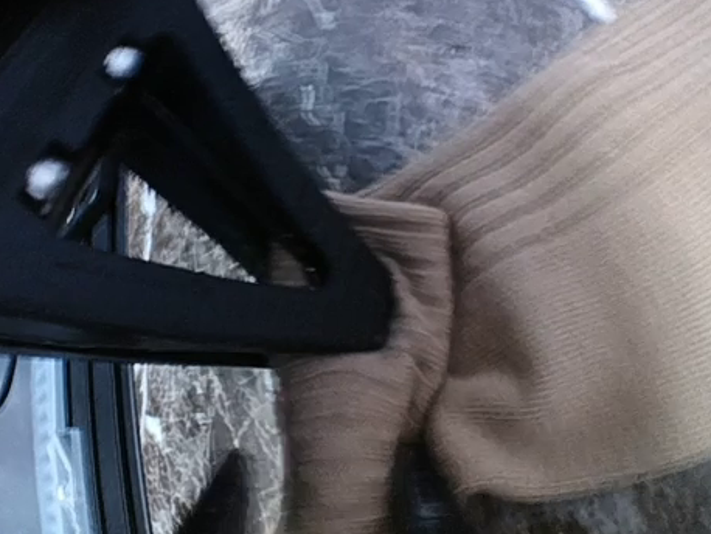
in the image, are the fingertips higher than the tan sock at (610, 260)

No.

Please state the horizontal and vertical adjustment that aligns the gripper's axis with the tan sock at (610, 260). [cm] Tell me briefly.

It's 4.7 centimetres right and 4.4 centimetres up.

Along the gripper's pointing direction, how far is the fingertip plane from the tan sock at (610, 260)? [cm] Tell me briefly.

Approx. 0.6 centimetres.

